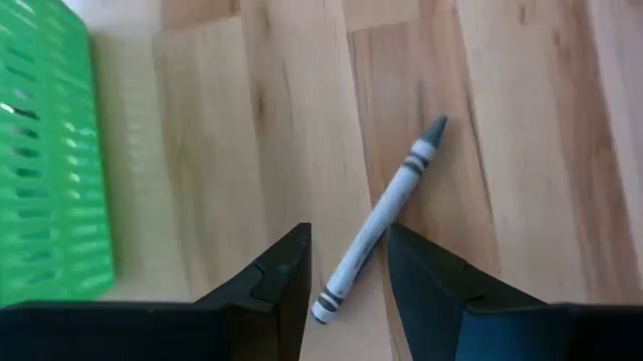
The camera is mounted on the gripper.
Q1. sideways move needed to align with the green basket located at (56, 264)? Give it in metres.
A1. 0.106 metres to the left

